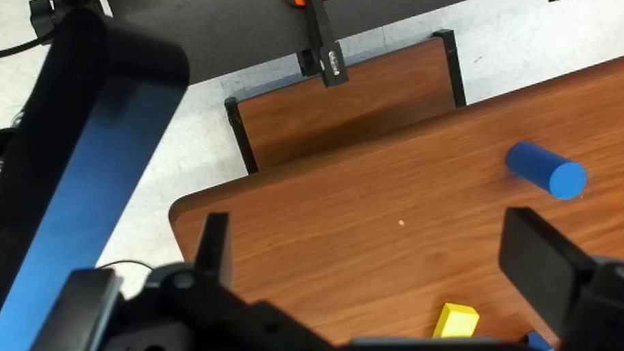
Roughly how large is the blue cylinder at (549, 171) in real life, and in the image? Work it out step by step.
Physical size ≈ 7.2 cm
Opposite edges: (508, 151), (583, 188)
Size in the image = √((583 - 508)² + (188 - 151)²) = 84 px
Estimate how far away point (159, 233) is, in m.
1.286
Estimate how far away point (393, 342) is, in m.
0.097
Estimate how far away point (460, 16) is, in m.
1.220
